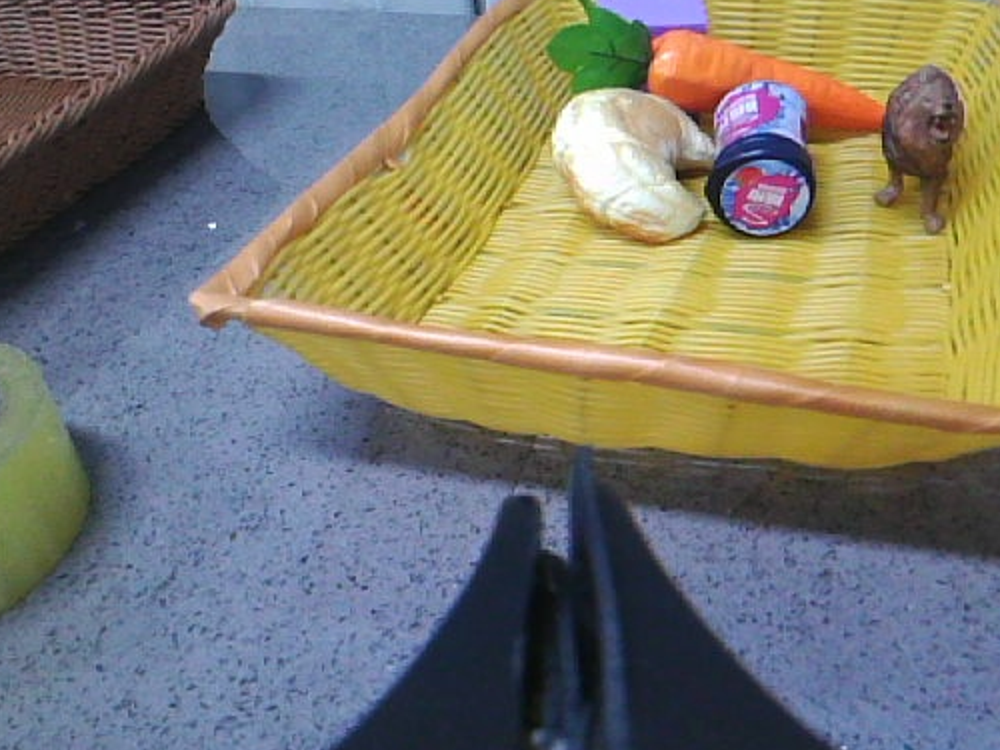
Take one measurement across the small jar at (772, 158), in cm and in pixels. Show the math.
Physical size ≈ 4.0 cm
Edges: (719, 158), (809, 158)
Apparent size = 809 - 719 = 90 px
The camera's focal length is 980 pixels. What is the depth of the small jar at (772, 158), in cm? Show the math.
Depth = focal length · physical size / apparent size = 980 · 4.0 / 90 = 43.6 cm
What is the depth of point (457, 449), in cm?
37.2
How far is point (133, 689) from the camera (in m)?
0.30
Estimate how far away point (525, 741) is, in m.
0.07
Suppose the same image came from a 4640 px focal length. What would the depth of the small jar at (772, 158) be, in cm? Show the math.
Depth = focal length · physical size / apparent size = 4640 · 4.0 / 90 = 206.2 cm
